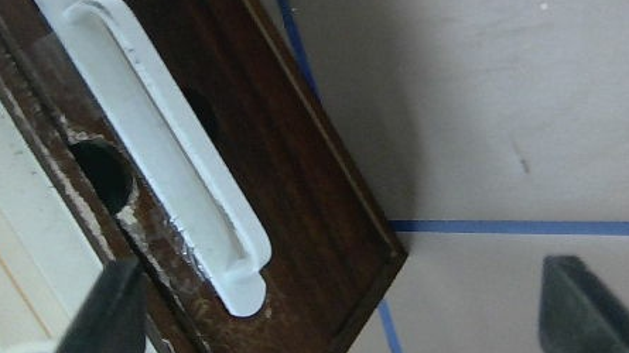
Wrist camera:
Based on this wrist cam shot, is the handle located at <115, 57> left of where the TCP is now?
Yep.

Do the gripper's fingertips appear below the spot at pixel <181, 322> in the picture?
Nope.

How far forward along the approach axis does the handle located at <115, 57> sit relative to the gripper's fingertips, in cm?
17.8 cm.

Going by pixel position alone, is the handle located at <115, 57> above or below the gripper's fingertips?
Above.

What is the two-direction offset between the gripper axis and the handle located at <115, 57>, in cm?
10.5 cm left, then 2.6 cm up.

